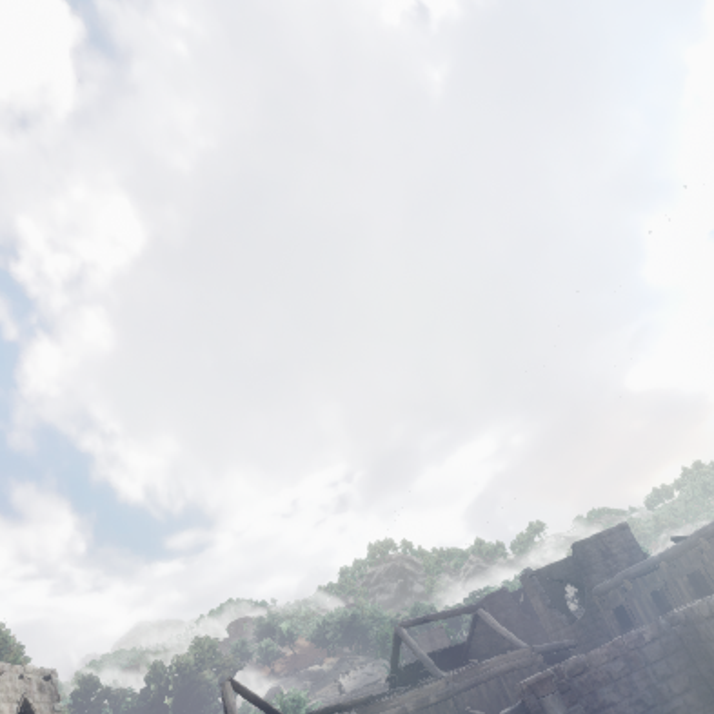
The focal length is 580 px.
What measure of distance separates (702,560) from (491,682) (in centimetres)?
1155

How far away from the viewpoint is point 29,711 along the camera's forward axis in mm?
25090

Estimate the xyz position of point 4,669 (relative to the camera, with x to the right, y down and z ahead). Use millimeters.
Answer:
(-14831, 13466, 24436)

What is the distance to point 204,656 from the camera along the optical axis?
64532 millimetres

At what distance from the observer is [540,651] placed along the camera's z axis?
86.9 ft

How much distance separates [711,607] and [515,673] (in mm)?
15296

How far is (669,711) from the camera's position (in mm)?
14370

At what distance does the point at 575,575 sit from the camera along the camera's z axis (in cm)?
3877

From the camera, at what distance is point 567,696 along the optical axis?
14.7m

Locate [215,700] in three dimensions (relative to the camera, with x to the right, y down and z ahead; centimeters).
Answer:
(-1566, 3900, 6293)

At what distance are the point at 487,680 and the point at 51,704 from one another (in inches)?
803

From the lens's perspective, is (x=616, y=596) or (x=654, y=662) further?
(x=616, y=596)

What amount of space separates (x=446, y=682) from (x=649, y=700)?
1250 cm

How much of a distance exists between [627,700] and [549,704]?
223 cm

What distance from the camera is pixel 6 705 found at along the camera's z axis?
23600mm

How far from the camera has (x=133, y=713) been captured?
75.4 m

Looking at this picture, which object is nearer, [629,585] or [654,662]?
[654,662]

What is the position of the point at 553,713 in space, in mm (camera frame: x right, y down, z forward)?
(5241, 9552, 14353)

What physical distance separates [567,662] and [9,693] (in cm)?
2299

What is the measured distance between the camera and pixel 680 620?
15138 millimetres
